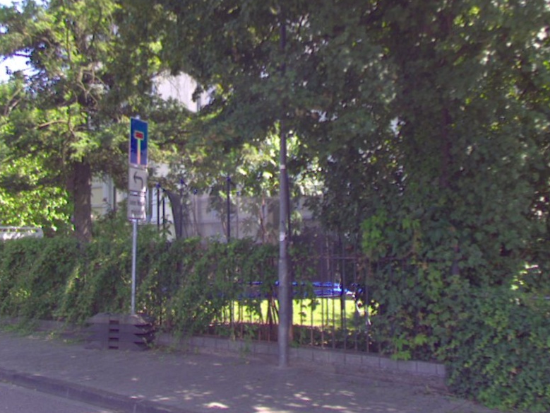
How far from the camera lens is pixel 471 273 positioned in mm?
7117

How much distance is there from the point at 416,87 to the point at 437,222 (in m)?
1.34

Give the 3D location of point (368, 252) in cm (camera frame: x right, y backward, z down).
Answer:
(97, -752, 48)

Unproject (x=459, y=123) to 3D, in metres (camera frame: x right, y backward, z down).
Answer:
(1.75, -6.88, -0.76)

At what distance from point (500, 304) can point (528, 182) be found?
1.08 m

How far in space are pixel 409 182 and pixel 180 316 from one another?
11.3 feet

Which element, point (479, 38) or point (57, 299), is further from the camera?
point (57, 299)

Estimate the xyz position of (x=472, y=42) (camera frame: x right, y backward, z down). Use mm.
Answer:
(1826, -6765, -1482)

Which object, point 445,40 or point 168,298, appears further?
point 168,298

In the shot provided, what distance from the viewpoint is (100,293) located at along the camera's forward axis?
10.1 metres

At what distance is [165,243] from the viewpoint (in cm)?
929

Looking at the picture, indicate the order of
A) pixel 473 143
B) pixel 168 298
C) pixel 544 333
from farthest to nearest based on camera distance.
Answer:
pixel 168 298, pixel 473 143, pixel 544 333

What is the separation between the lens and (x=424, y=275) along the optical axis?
7.20 meters

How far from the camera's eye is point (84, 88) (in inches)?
492

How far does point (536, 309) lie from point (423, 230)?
1296mm

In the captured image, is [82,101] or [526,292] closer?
[526,292]

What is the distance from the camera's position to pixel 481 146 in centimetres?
662

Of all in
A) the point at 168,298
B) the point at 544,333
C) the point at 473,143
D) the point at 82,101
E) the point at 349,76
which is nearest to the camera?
the point at 544,333

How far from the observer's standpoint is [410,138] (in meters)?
7.31

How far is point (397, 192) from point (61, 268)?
215 inches

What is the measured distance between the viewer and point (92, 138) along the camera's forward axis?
12554 mm

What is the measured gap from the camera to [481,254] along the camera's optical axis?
6.82 meters

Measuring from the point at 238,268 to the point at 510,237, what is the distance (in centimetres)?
315
